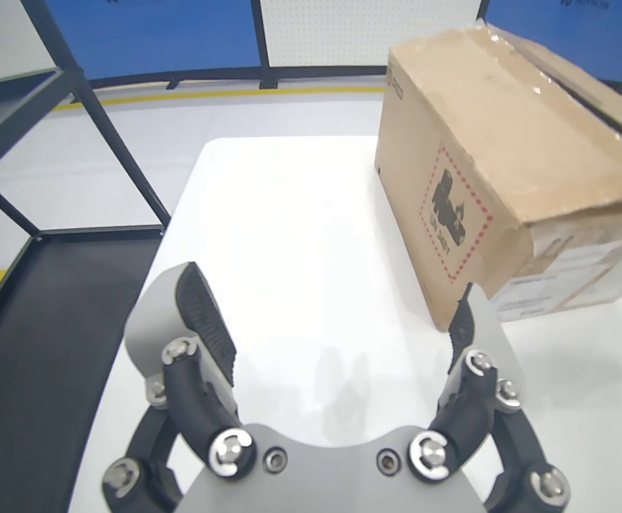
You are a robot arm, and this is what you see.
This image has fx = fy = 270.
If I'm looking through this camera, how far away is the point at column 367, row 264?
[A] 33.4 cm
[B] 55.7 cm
A
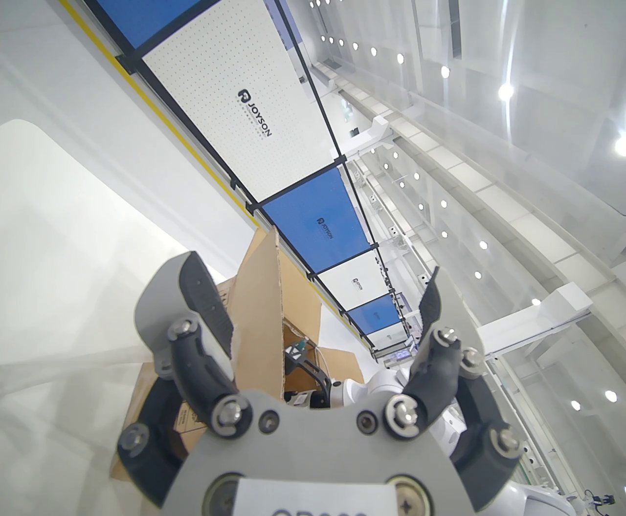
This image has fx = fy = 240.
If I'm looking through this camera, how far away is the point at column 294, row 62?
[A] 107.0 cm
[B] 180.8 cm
B
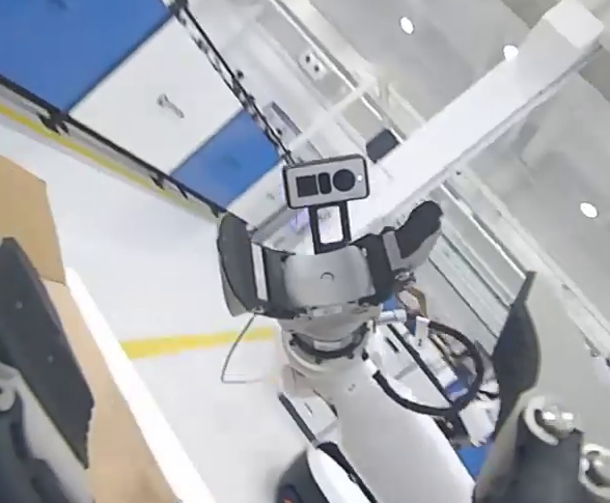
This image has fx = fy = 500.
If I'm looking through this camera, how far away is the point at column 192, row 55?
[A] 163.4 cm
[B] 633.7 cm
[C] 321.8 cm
C
